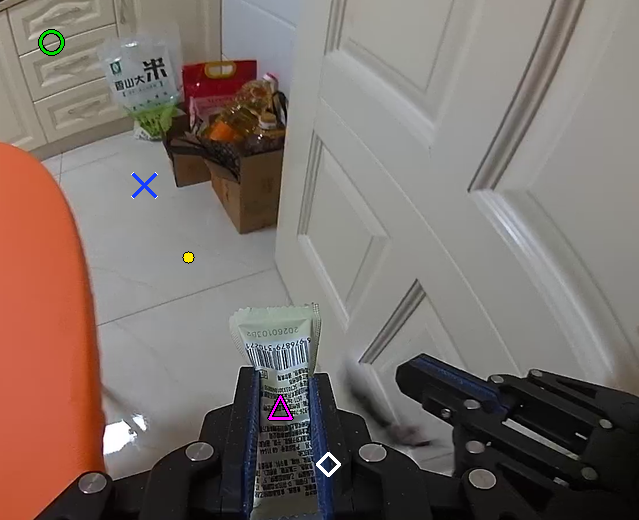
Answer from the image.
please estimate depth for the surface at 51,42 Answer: Its depth is about 91.6 cm.
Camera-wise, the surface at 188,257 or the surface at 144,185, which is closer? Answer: Looks like the surface at 188,257.
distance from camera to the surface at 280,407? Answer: I'd estimate 11.0 cm.
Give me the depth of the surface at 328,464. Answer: Its depth is about 7.1 cm.
